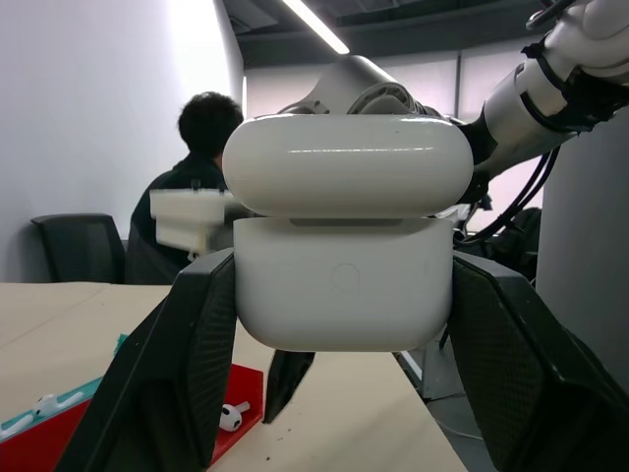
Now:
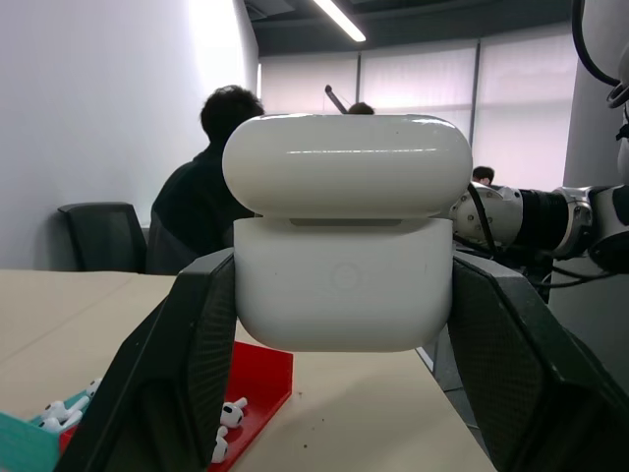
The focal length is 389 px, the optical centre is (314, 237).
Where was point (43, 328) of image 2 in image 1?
[0, 343]
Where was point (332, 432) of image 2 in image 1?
[304, 447]
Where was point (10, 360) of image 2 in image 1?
out of view
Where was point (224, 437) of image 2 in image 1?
hidden
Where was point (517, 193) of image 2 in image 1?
moved
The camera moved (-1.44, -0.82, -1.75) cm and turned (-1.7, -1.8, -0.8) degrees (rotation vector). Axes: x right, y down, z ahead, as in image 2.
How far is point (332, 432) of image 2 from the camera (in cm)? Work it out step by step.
Same point in image 1: (304, 447)
Lens distortion: small
With the camera's turn undone = (304, 447) rotated by (1.7, 1.8, 0.8) degrees = (313, 432)
Parallax in x = 313 - 332 = -19 px
Pixels from centre = 313 - 314 = -1 px
Depth = (focal length · move right - pixels from centre · move ahead) / parallax = (389 · (-1.44) - (-1) · (-1.75)) / (-19) = (-560.16 - 1.75) / (-19) = -561.91 / (-19) = 29.6 cm
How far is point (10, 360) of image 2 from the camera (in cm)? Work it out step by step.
Same point in image 1: out of view, so can't triangulate
Depth ≈ 37.8 cm
